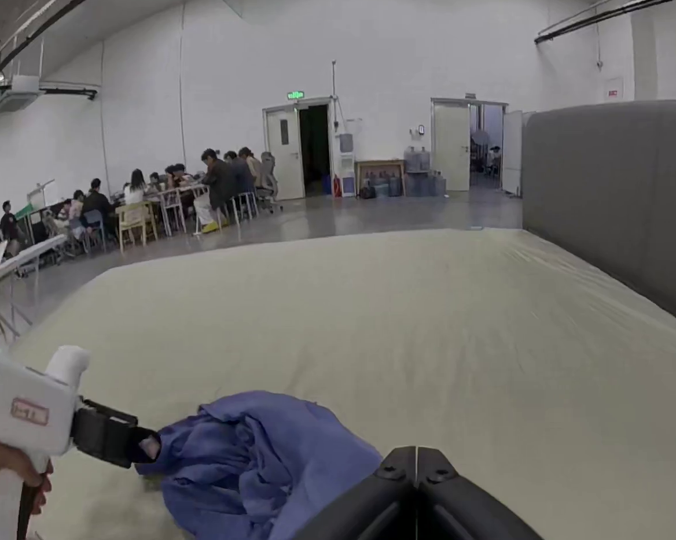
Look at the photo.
- How distant is the point at (451, 60) from the point at (485, 116) (m)?
- 1.66 m
- Give the depth of the point at (532, 136) relative to the camera. (Unit: m)
- 1.08 m
- What is the Euclidean distance between the point at (614, 251) and the point at (371, 93) (m)?
- 6.89 m
- Is the distance from the camera to the point at (614, 251) greater than the distance to the point at (213, 240)? Answer yes or no.
- No
